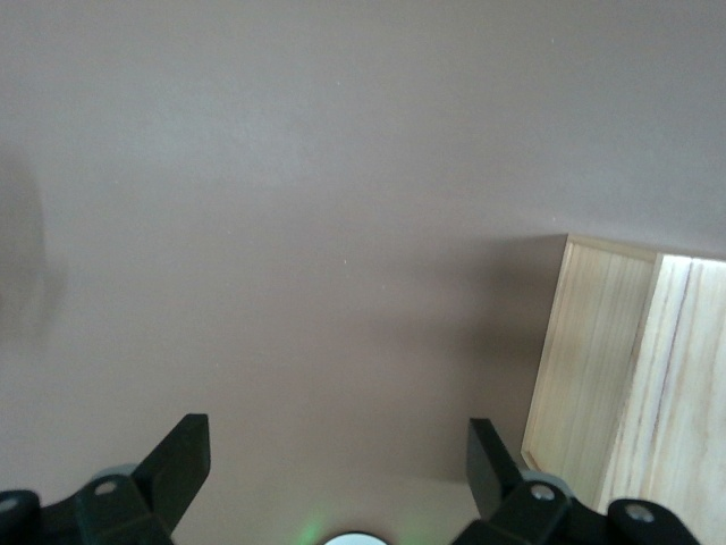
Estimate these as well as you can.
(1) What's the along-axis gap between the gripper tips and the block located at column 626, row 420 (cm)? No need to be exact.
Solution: 27 centimetres
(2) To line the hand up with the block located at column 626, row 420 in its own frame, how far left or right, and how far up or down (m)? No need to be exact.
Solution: Right 0.28 metres, down 0.11 metres
